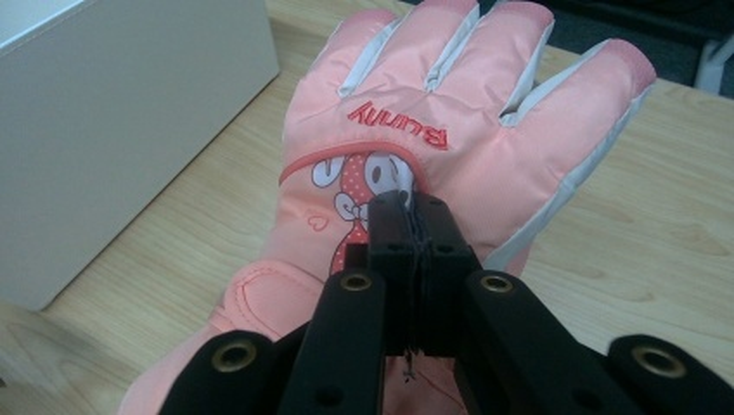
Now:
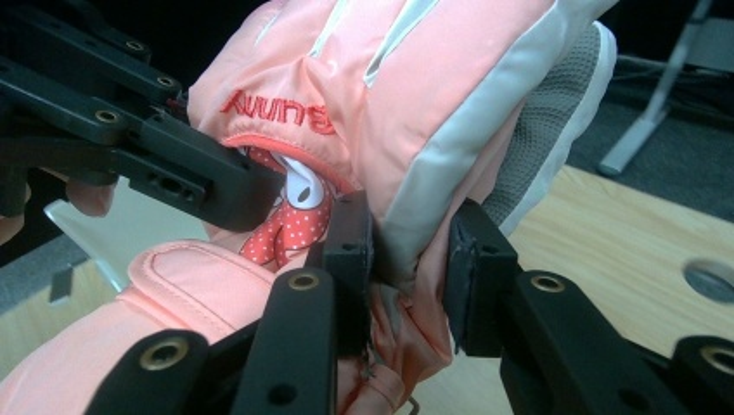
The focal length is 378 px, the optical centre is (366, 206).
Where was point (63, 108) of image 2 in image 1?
moved
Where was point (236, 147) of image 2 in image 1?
moved
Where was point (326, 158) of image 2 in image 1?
moved
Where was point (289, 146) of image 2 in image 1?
moved
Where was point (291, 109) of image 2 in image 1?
moved
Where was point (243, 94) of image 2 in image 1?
moved
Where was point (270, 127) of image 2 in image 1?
moved
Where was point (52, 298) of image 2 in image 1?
out of view
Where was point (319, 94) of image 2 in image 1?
moved
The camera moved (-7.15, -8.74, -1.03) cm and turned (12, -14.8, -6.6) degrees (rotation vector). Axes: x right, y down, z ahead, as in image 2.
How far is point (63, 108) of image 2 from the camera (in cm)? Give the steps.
In image 1: it moved, so can't triangulate
Depth by eye ≈ 8.7 cm
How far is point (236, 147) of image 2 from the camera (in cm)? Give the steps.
In image 1: it moved, so can't triangulate
Depth by eye ≈ 9.9 cm
